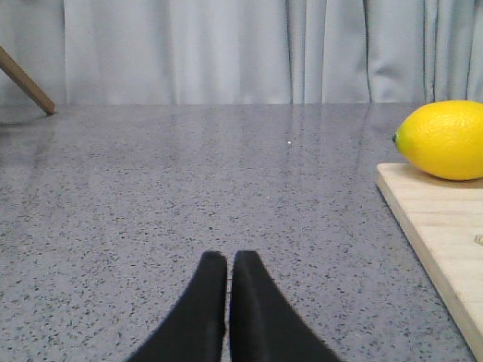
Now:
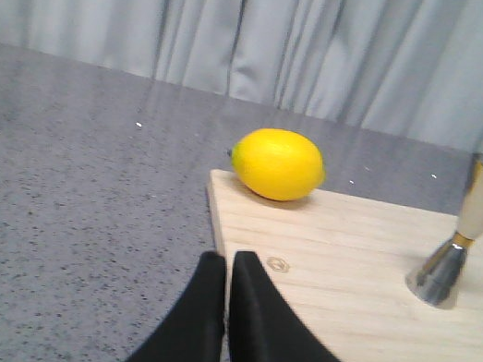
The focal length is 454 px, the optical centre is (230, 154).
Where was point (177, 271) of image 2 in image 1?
[370, 263]
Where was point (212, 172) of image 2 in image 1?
[379, 166]
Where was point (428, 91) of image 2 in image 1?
out of view
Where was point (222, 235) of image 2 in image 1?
[410, 222]
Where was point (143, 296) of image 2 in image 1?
[340, 290]
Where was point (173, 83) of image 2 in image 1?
[312, 103]
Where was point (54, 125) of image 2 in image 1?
[213, 156]
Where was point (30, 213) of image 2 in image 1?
[210, 228]
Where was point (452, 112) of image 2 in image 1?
out of view
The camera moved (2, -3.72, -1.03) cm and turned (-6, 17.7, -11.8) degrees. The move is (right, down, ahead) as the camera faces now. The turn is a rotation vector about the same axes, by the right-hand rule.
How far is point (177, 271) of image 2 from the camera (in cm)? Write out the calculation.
Same point in image 1: (370, 263)
Lens distortion: small
With the camera's turn undone = (370, 263) rotated by (6, -17.7, 11.8) degrees = (206, 221)
Disparity in y = 221 − 271 = -50 px
Pixels from centre = 221 − 154 = 67 px
Depth = (focal length × move down − pixels from centre × move ahead) ÷ disparity = (454 × (-3.72) − 67 × (-1.03)) ÷ (-50) = (-1688.88 − (-69.01)) ÷ (-50) = -1619.87 ÷ (-50) = 32.4 cm
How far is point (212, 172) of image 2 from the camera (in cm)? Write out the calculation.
Same point in image 1: (379, 166)
Lens distortion: small
With the camera's turn undone = (379, 166) rotated by (6, -17.7, 11.8) degrees = (234, 134)
Disparity in y = 134 − 172 = -38 px
Pixels from centre = 134 − 154 = -20 px
Depth = (focal length × move down − pixels from centre × move ahead) ÷ disparity = (454 × (-3.72) − (-20) × (-1.03)) ÷ (-38) = (-1688.88 − 20.6) ÷ (-38) = -1709.48 ÷ (-38) = 45.0 cm
